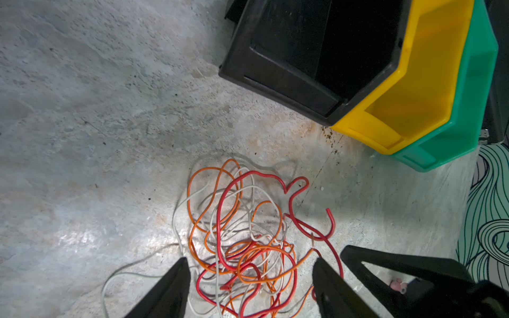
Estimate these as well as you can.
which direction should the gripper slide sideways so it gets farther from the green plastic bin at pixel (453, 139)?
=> left
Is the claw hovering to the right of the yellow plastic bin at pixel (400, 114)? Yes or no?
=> no
